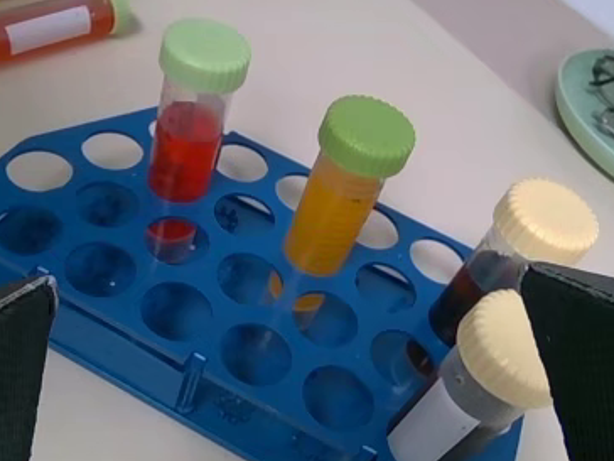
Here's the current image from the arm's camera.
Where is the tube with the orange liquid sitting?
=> It is standing in one of the holes of the blue rack.
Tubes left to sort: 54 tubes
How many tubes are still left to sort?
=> There are 54 tubes left to sort.
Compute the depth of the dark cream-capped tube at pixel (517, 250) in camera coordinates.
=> 0.242 m.
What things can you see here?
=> There is a blue rack, several capped tubes of coloured liquid, part of a pale green dish and two dark gripper fingers on a light surface.
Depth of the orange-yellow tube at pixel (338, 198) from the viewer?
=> 0.255 m.
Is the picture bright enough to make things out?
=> Yes, the scene is brightly lit and the main objects are easy to make out, though the image is a little soft.
